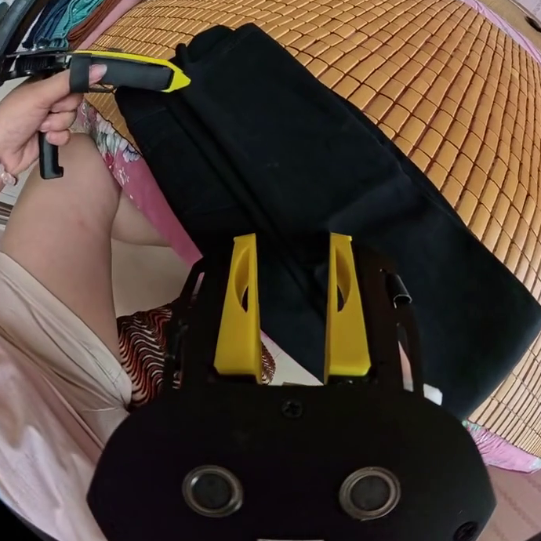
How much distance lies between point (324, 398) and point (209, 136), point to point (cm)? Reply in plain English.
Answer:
~21.5 cm
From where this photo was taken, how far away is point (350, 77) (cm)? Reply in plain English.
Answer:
19.0 cm or so.
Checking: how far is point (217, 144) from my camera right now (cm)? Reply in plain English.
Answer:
Its depth is about 17.7 cm.
